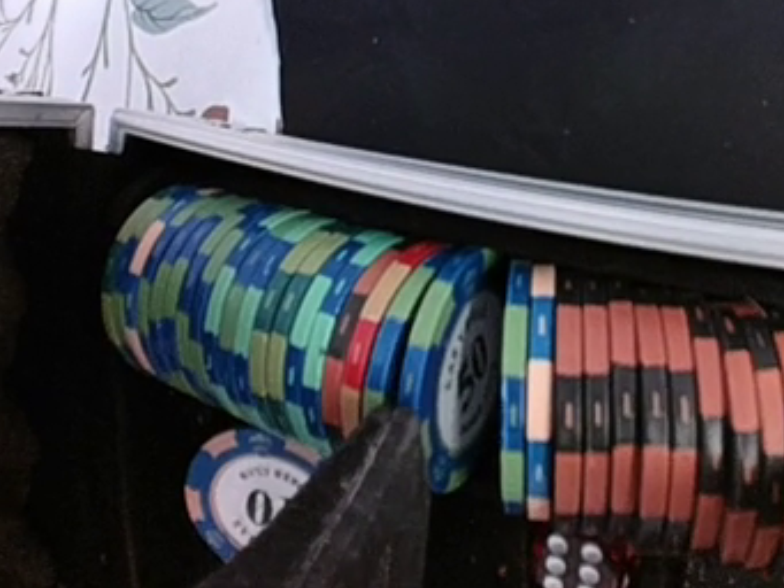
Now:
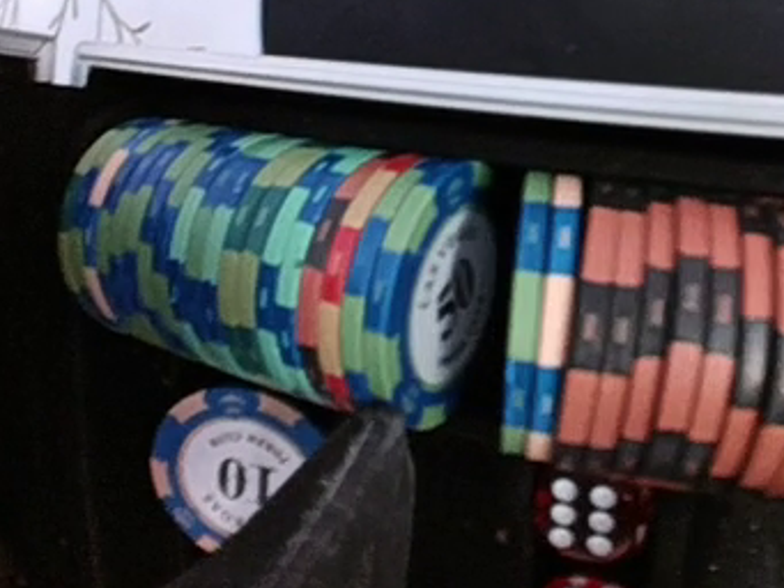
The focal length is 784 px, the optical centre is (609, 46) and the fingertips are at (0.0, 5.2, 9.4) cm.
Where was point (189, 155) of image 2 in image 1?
[221, 231]
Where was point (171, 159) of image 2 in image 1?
[205, 234]
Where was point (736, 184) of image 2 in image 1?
[729, 293]
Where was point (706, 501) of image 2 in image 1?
[684, 564]
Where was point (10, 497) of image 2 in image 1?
[55, 518]
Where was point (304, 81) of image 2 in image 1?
[324, 173]
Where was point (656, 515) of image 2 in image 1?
[639, 569]
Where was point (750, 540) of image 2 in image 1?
out of view
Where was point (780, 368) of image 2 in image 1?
[741, 461]
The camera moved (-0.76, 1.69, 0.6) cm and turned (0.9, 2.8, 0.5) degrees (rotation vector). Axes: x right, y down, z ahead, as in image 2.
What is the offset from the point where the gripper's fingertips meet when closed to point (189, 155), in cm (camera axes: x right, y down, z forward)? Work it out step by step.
In image 1: (221, 231)
Lens distortion: too large to triangulate
Depth ≈ 10.6 cm
Right of the camera ≈ -6.3 cm
Down from the camera ≈ 1.6 cm
From the fingertips = (right, down, depth) - fingertips = (-6.3, 1.6, 10.6) - (0.0, 5.2, 9.4) = (-6.3, -3.6, 1.2) cm
Between the fingers? no
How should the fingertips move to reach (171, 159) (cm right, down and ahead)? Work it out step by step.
In image 1: (205, 234)
Lens distortion: too large to triangulate
Depth ≈ 10.6 cm
Right of the camera ≈ -6.7 cm
Down from the camera ≈ 1.7 cm
From the fingertips = (right, down, depth) - fingertips = (-6.7, 1.7, 10.6) - (0.0, 5.2, 9.4) = (-6.7, -3.5, 1.2) cm
Between the fingers? no
